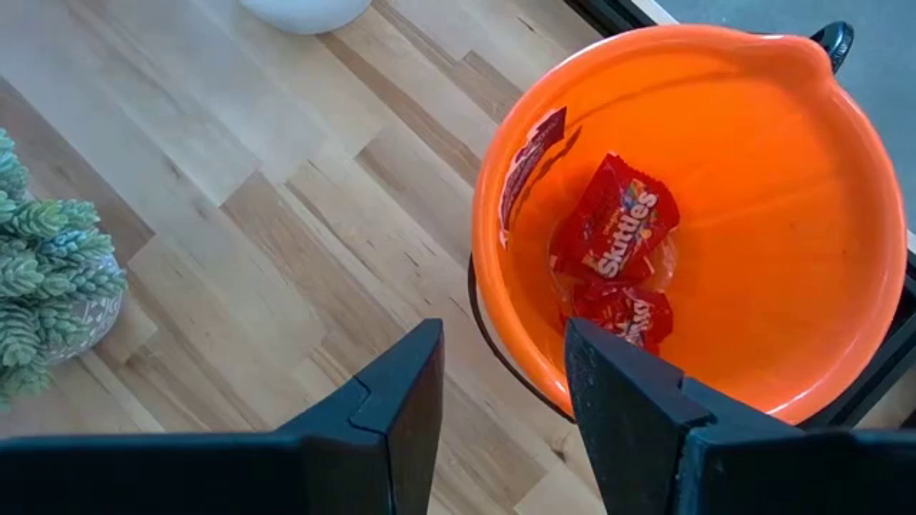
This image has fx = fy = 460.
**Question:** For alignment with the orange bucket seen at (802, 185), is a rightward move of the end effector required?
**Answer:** yep

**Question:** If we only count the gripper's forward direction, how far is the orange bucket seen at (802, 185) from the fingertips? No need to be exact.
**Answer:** Still 11 centimeters.

